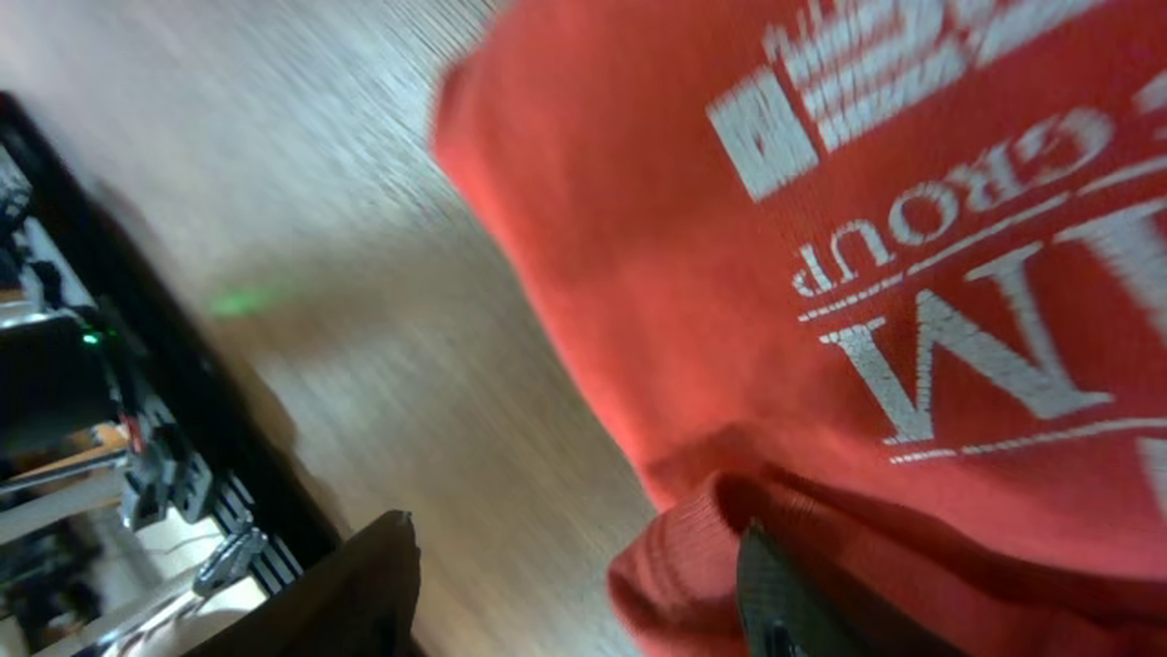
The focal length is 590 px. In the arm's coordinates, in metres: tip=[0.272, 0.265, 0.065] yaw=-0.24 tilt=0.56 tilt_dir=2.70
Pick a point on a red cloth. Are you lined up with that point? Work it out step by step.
Red cloth: pixel (815, 199)
Going straight down, the gripper lands at: (667, 448)
Offset right in the picture: about 0.024 m
Offset up in the picture: about 0.053 m
Picture right, in the arm's axes = (cos(yaw), sin(yaw)) = (cos(-0.24), sin(-0.24)) = (0.971, -0.238)
Picture up, in the arm's axes = (-sin(yaw), cos(yaw)) = (0.238, 0.971)
Move = offset right * picture right + offset up * picture up = 0.024 * (0.971, -0.238) + 0.053 * (0.238, 0.971) = (0.036, 0.046) m
New position = tip + move = (0.272, 0.265) + (0.036, 0.046) = (0.308, 0.311) m
Distance to move = sqrt(0.036^2 + 0.046^2) = 0.058 m
Lined up (within 0.02 m)? 0.058 >= 0.02, so no
